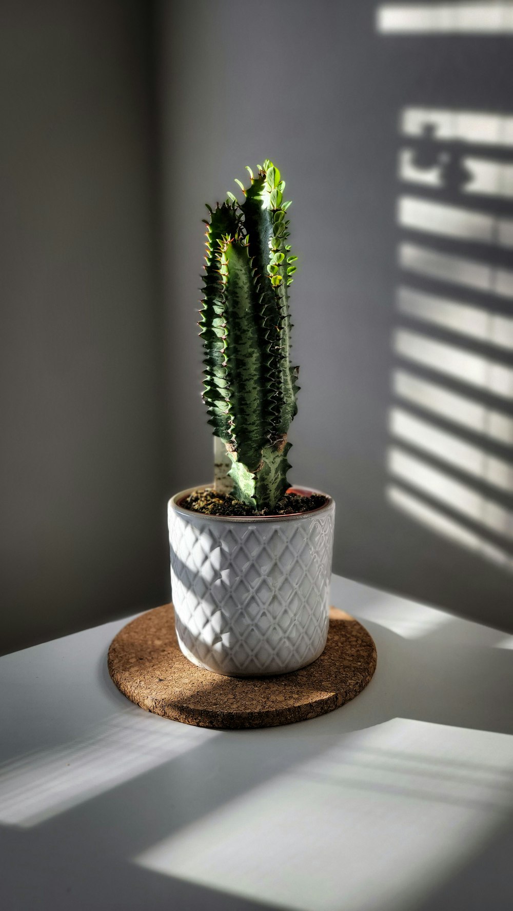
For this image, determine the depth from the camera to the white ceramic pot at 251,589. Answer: 728 mm
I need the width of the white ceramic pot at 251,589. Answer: 128 mm
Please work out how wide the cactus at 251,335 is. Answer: 61 mm
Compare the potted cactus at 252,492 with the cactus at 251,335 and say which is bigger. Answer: the potted cactus
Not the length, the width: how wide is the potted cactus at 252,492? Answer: 108 mm
